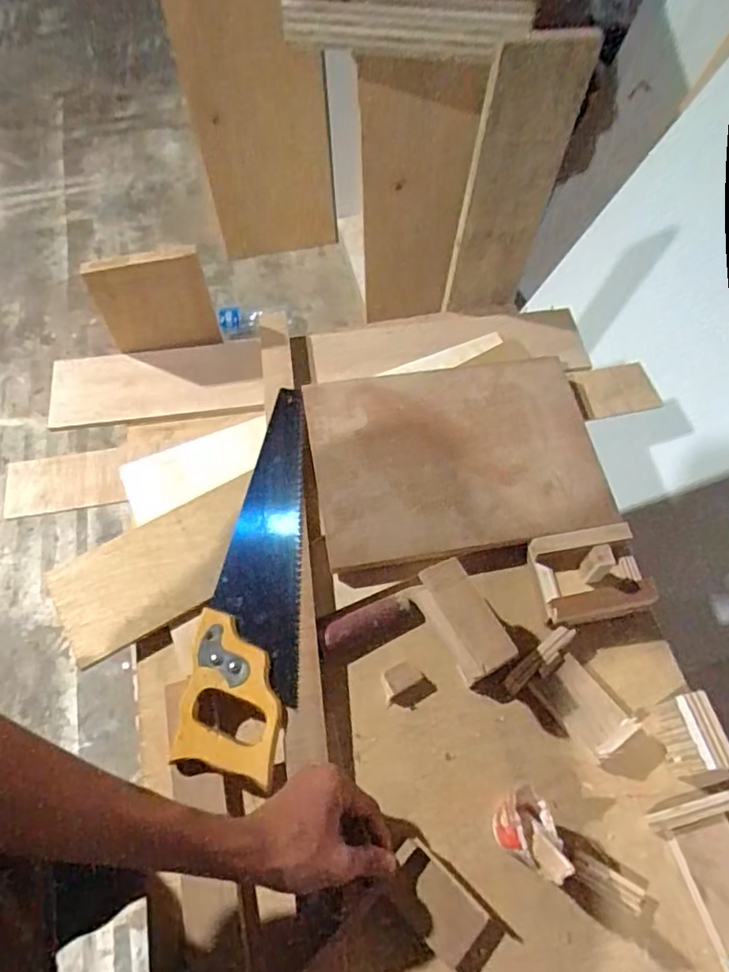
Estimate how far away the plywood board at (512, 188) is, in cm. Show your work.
Endpoints: (555, 30), (458, 311)
True span ≈ 34.8 cm
Span in the image = √((555 - 458)² + (311 - 30)²) = 297 px
Focal length ≈ 600 px
Depth = focal length · true span / span in the image = 600 · 34.8 / 297 = 70.3 cm
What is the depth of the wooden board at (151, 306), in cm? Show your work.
Endpoints: (96, 309), (209, 291)
True span ≈ 13.8 cm
Span in the image = √((209 - 96)² + (309 - 291)²) = 114 px
Depth = focal length · true span / span in the image = 600 · 13.8 / 114 = 72.6 cm
